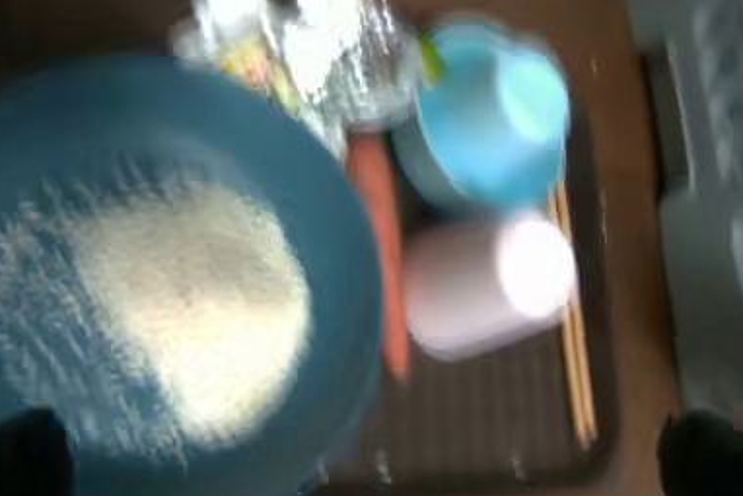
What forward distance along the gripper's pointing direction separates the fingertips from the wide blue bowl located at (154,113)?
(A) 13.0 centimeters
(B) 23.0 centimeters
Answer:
(B)
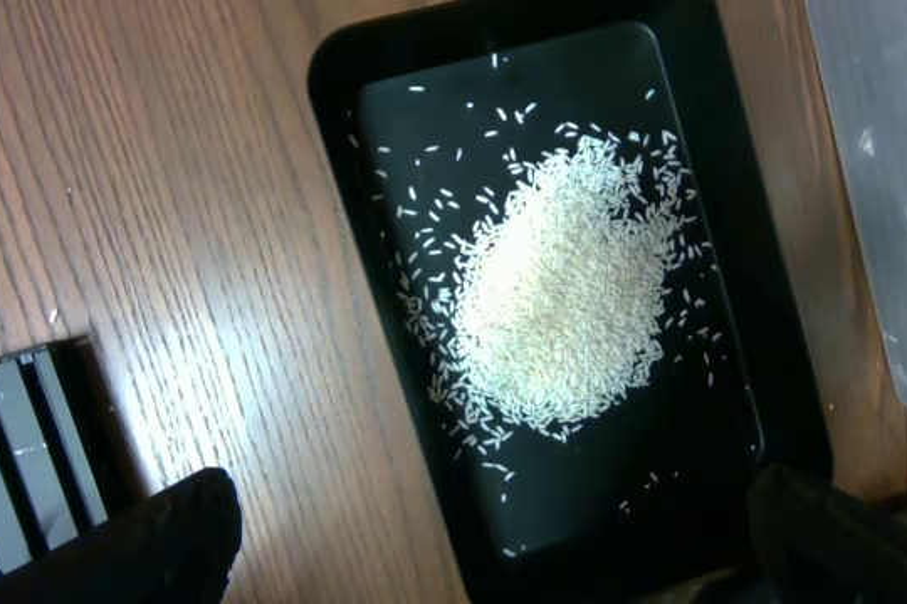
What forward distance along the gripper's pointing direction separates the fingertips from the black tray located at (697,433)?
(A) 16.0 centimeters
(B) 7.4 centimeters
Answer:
(A)
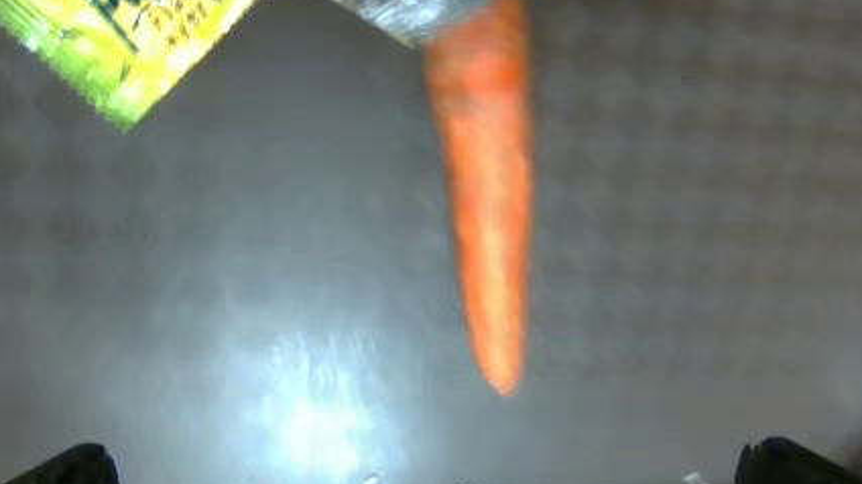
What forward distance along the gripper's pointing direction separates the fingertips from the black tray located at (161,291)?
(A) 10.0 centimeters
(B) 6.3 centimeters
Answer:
(A)
